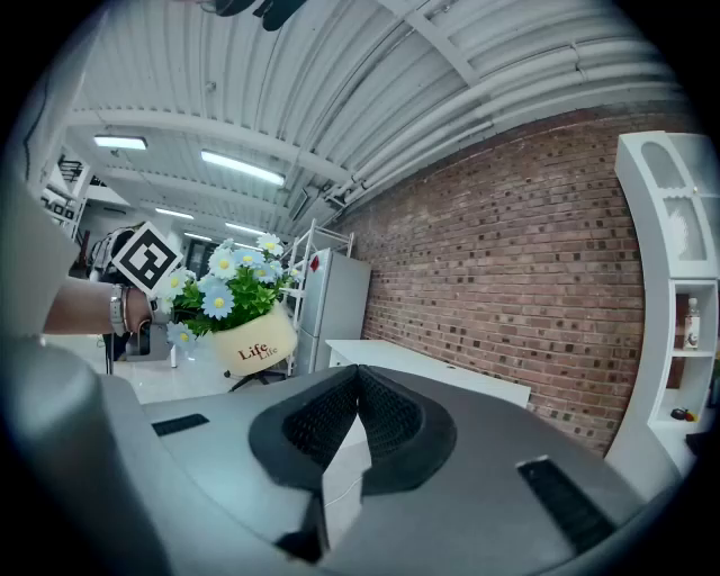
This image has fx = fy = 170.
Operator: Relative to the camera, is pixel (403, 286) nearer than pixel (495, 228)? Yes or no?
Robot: No.
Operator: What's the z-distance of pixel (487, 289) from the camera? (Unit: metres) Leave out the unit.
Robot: 0.92
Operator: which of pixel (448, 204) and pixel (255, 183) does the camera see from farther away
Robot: pixel (255, 183)
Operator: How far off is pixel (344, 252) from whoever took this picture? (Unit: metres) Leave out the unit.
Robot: 2.47
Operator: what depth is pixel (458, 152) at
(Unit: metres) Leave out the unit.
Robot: 1.16
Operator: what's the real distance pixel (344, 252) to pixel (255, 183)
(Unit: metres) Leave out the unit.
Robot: 2.22
